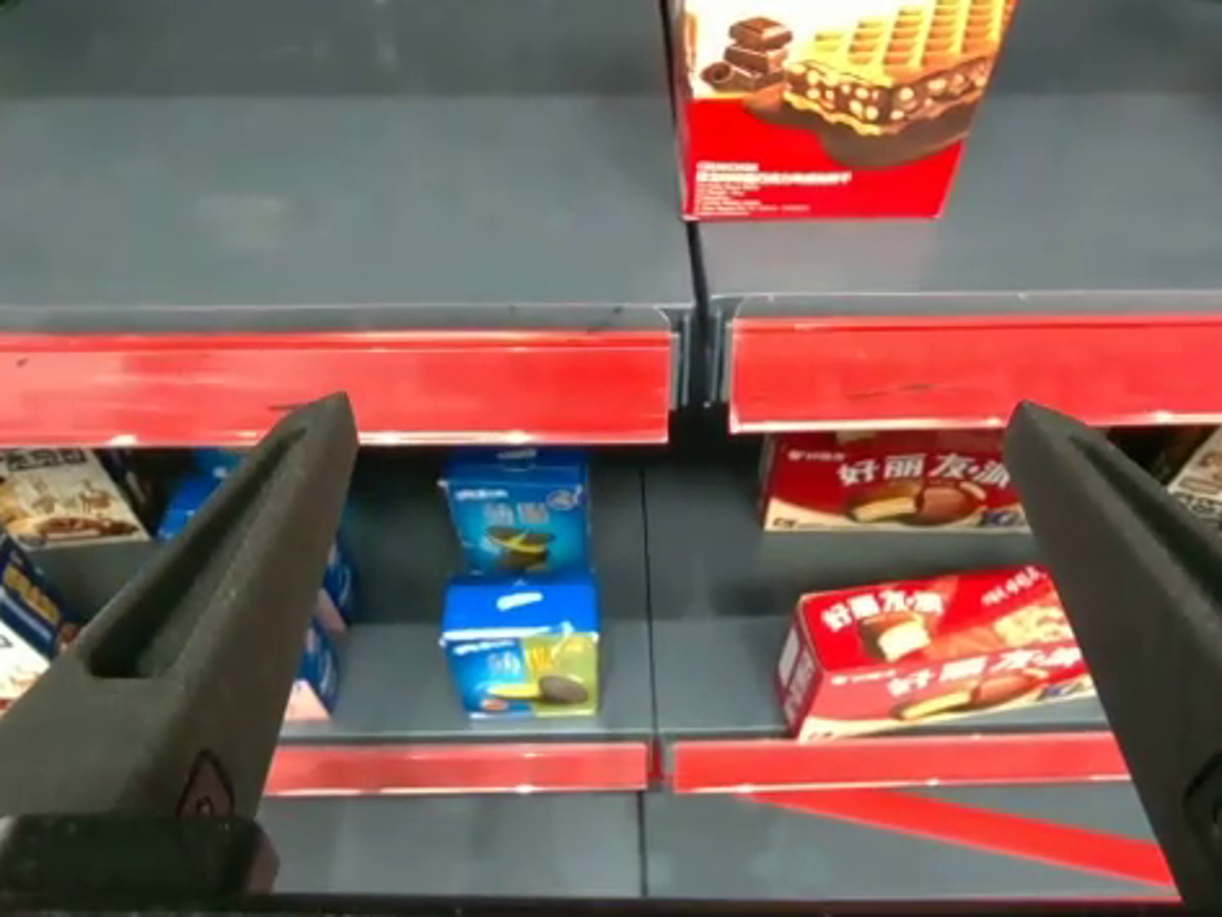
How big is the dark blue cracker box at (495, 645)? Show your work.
Real size: about 10.2 cm
Opposite edges: (441, 645), (596, 645)
Size in the image = 596 - 441 = 155 px
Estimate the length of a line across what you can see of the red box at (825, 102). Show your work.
Real size: about 10.1 cm
Opposite edges: (679, 102), (979, 102)
Size in the image = 979 - 679 = 300 px
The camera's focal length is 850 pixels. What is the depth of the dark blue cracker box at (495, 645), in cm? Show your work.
Depth = focal length * real size / size in the image = 850 * 10.2 / 155 = 55.9 cm
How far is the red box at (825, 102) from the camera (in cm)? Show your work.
Depth = focal length * real size / size in the image = 850 * 10.1 / 300 = 28.6 cm
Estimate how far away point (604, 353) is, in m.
0.293
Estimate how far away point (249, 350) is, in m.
0.289
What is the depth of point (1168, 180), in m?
0.334
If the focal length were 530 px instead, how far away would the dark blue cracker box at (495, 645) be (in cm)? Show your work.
Depth = focal length * real size / size in the image = 530 * 10.2 / 155 = 34.9 cm
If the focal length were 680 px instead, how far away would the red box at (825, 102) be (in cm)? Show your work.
Depth = focal length * real size / size in the image = 680 * 10.1 / 300 = 22.9 cm
